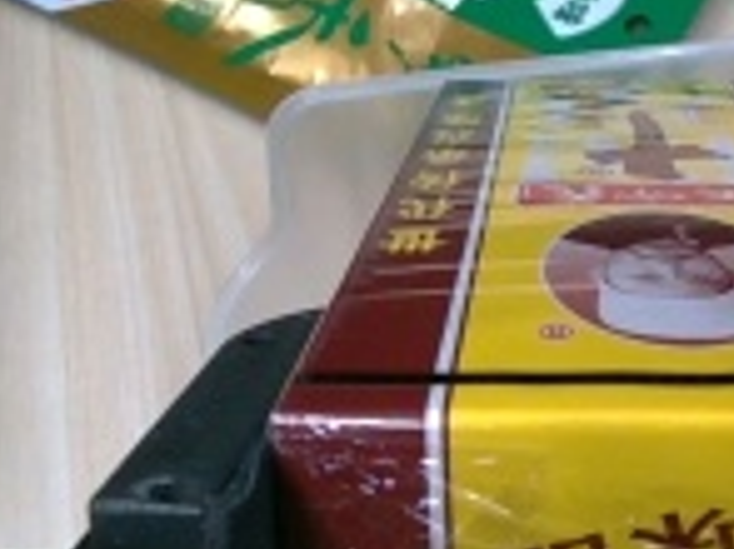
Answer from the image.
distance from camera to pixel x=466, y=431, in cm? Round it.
7 centimeters
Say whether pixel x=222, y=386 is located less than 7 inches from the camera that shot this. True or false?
true
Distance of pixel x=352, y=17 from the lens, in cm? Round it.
32 centimeters
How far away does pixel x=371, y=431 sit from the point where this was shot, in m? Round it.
0.07 meters
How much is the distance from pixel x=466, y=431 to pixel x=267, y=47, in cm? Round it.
25 centimeters
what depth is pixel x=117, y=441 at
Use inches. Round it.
10 inches
